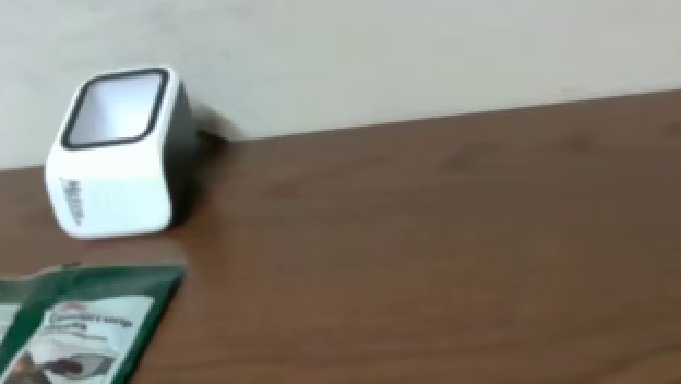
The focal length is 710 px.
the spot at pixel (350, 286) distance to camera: 16 inches
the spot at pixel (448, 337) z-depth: 14 inches
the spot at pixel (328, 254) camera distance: 18 inches
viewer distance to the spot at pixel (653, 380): 12 inches
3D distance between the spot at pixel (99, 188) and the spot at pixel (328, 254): 7 inches
